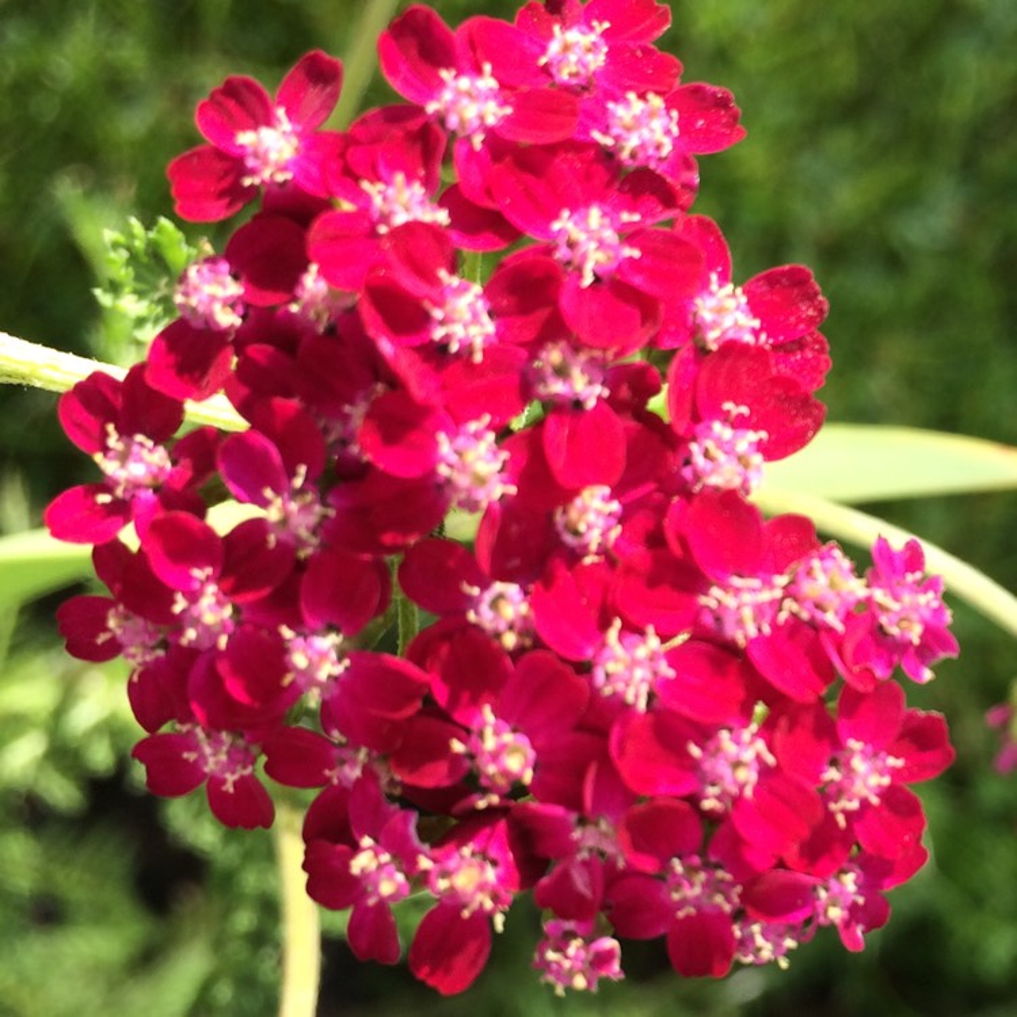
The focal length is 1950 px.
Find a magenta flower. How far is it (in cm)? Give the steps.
Position in the image: (507, 522)
Endpoints: (311, 54), (697, 970)
Size in pixels = √((697 − 311)² + (970 − 54)²) = 994 px
Physical size ≈ 4.5 cm
Depth = focal length × physical size ÷ size in pixels = 1950 × 4.5 ÷ 994 = 8.8 cm
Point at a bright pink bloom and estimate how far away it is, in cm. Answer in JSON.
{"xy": [128, 459], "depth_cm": 9.0}
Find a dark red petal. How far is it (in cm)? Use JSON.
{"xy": [450, 948], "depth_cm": 8.8}
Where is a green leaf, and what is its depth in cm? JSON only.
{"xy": [144, 273], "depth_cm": 10.8}
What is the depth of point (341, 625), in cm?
8.6
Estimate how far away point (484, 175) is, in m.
0.090
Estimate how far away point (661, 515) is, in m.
0.089
